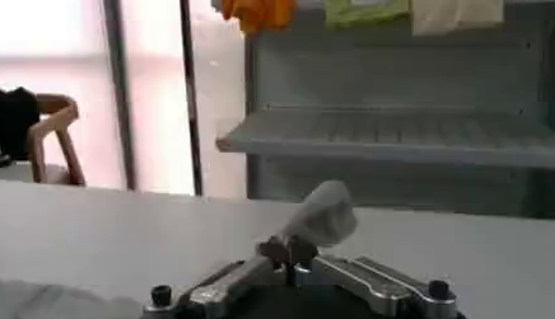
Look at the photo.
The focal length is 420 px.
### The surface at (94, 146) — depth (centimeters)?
199.2 centimeters

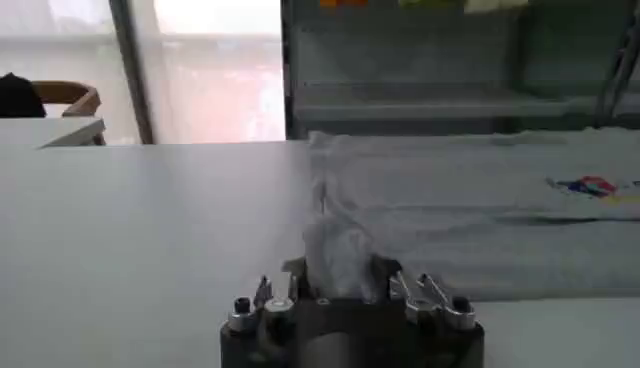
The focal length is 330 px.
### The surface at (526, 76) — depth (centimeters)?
126.7 centimeters

